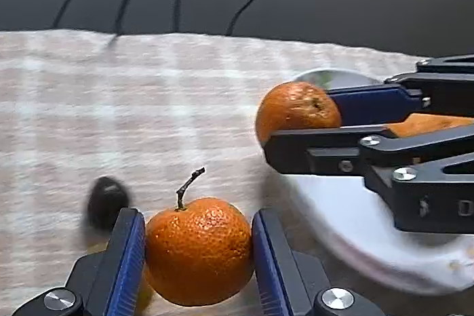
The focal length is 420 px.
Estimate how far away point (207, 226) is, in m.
0.12
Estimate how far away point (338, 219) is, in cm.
23.0
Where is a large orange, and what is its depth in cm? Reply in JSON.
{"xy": [197, 243], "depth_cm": 11.5}
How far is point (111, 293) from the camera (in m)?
0.08
